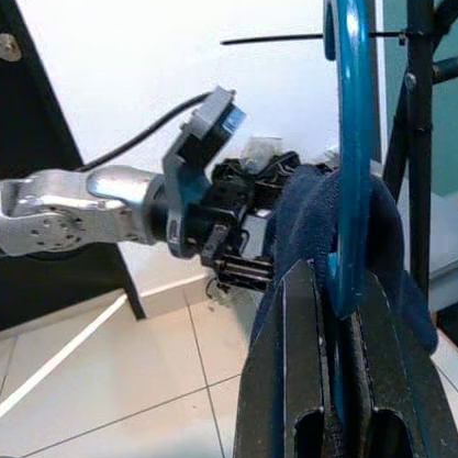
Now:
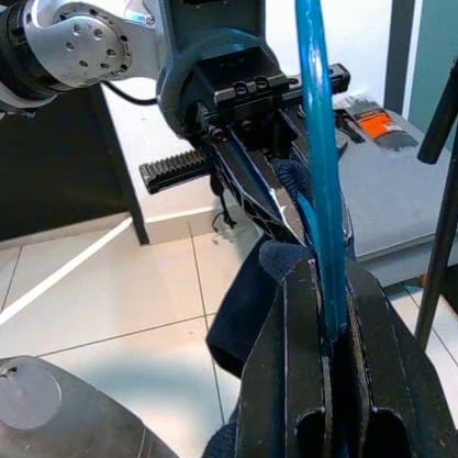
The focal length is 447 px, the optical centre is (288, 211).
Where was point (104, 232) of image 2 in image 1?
[100, 311]
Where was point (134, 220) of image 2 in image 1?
[129, 295]
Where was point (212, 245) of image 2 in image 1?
[209, 312]
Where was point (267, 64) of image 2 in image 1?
moved
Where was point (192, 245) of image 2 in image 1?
[189, 314]
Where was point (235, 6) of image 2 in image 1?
moved
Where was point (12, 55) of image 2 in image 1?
moved
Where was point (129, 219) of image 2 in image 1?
[123, 295]
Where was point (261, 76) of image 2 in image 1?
moved
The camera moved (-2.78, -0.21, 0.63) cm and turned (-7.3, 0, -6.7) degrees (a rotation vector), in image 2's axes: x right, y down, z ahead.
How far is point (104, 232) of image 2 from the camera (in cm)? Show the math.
Same point in image 1: (100, 311)
Lens distortion: small
With the camera's turn undone = (100, 311) rotated by (7.3, 0, 6.7) degrees = (96, 231)
Shift in x = 96 - 104 = -8 px, too small to triangulate
Depth by eye ≈ 137.6 cm
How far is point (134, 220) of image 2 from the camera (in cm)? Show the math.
Same point in image 1: (129, 295)
Lens distortion: small
With the camera's turn undone = (129, 295) rotated by (7.3, 0, 6.7) degrees = (126, 218)
Shift in x = 126 - 134 = -8 px, too small to triangulate
Depth by eye ≈ 128.1 cm
